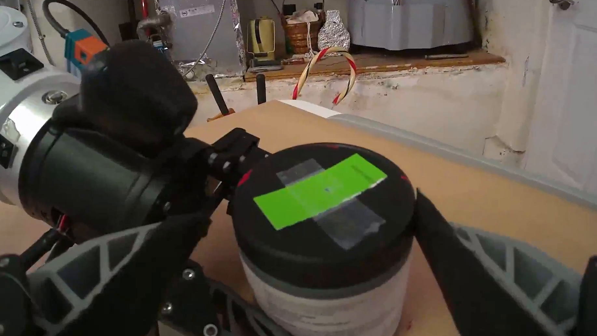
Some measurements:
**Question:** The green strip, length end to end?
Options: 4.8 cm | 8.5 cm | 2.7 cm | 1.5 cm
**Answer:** 4.8 cm

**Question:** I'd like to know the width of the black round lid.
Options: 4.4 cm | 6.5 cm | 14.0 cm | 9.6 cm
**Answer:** 6.5 cm

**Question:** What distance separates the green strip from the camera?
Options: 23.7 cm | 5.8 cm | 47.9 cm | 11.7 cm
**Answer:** 11.7 cm

